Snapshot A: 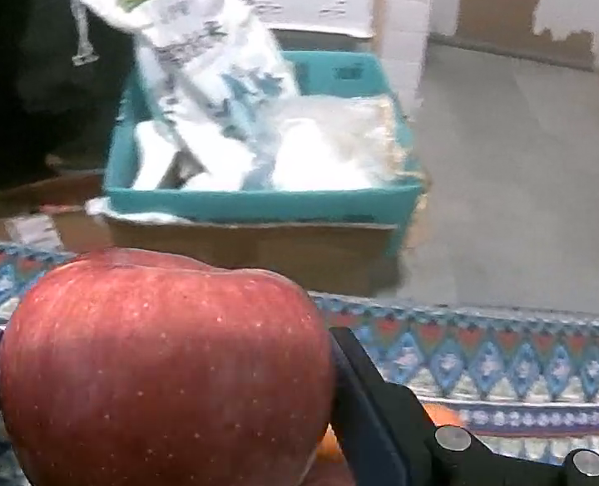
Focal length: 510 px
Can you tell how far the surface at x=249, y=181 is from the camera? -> Approx. 58.1 cm
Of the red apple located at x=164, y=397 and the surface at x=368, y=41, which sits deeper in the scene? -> The surface at x=368, y=41
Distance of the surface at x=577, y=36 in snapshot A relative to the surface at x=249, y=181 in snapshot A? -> Approx. 155.0 cm
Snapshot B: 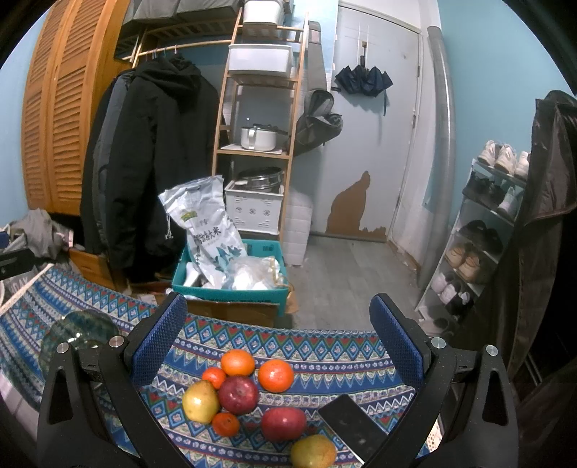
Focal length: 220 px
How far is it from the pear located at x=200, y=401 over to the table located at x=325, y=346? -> Approx. 28.7 cm
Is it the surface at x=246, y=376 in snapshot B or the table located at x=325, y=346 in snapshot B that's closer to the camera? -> The surface at x=246, y=376 in snapshot B
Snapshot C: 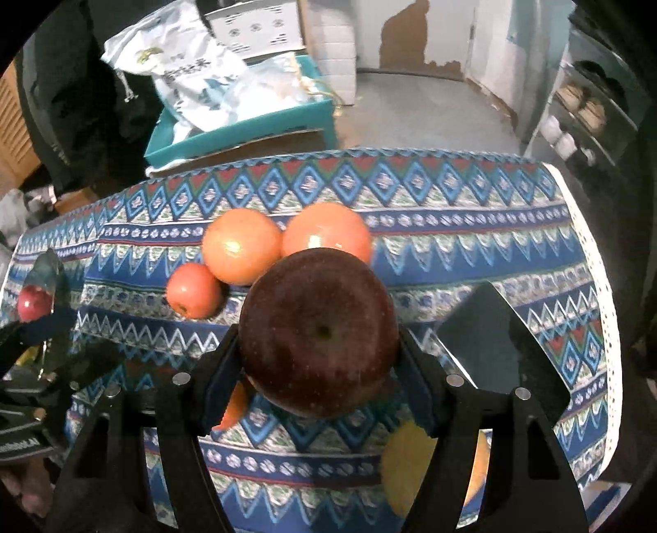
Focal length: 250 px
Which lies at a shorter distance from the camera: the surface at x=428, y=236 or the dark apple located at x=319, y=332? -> The dark apple located at x=319, y=332
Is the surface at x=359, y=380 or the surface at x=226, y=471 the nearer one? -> The surface at x=359, y=380
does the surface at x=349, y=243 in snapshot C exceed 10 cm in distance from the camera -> Yes
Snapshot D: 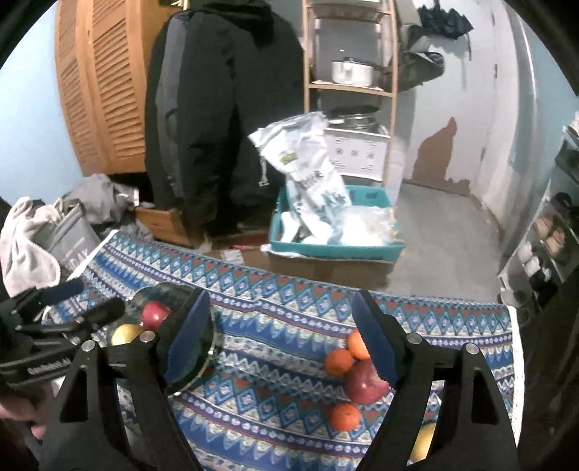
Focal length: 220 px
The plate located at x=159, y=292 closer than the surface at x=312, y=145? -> Yes
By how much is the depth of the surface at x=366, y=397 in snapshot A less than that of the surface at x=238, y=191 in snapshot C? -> 15.4 cm
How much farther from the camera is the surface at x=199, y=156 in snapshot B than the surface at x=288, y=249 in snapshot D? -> 22.5 cm
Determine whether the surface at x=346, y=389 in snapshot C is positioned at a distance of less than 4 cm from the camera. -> No
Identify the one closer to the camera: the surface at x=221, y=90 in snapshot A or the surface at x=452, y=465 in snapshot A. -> The surface at x=452, y=465 in snapshot A
